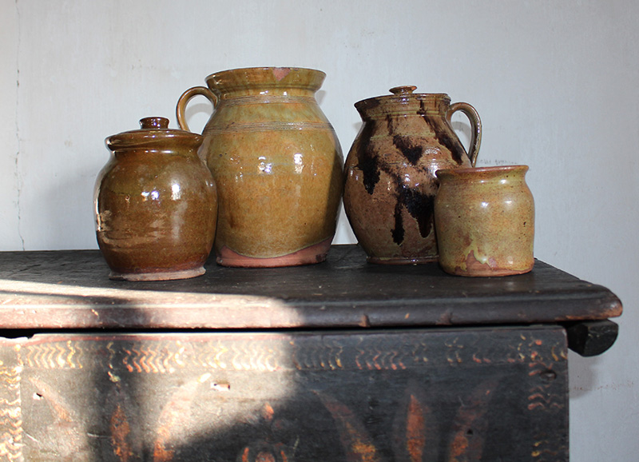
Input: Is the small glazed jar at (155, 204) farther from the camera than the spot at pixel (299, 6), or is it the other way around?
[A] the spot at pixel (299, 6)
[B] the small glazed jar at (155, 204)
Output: A
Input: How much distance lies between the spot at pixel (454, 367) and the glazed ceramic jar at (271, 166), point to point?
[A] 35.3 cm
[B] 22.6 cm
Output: A
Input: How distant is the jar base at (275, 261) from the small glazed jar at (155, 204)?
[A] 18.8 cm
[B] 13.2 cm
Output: A
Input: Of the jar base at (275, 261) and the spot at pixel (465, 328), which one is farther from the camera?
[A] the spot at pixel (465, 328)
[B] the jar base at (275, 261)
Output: B
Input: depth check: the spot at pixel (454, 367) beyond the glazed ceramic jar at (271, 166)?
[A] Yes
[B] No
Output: B
